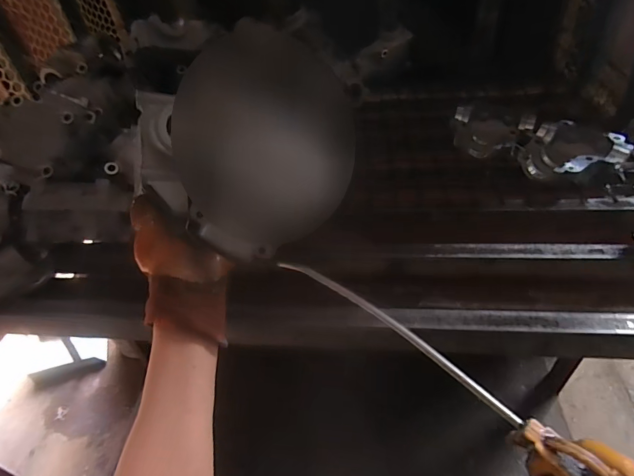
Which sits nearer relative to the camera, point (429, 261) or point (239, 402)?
point (429, 261)

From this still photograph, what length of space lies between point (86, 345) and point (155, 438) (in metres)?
1.532

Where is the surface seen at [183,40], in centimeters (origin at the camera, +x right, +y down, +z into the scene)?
(-22.8, -33.8, 66.6)

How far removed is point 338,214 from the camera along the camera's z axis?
0.565 meters

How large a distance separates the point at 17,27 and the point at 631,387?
2003mm

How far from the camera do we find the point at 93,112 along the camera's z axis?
0.621 metres

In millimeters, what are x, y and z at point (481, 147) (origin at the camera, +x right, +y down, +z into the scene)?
(280, -154, 660)

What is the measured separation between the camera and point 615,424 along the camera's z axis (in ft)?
4.257

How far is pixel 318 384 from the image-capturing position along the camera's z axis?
106.4 centimetres

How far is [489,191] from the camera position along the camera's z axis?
1.986 ft

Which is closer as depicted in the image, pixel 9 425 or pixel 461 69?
pixel 461 69

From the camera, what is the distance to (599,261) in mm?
481

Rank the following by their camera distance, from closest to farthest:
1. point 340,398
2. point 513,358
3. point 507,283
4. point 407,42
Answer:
point 507,283
point 407,42
point 340,398
point 513,358

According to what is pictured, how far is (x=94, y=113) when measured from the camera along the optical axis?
0.626m

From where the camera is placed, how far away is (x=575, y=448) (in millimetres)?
223

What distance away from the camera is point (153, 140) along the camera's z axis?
375 millimetres

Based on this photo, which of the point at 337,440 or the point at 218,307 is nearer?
the point at 218,307

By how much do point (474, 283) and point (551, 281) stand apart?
92 mm

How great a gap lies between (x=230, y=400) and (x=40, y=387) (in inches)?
39.51

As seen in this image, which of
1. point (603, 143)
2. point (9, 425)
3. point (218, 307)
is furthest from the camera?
point (9, 425)

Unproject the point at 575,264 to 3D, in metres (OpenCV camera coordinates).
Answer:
(0.323, 0.033, 0.485)

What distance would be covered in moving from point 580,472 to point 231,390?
0.926m

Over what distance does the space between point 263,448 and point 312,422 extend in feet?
0.464
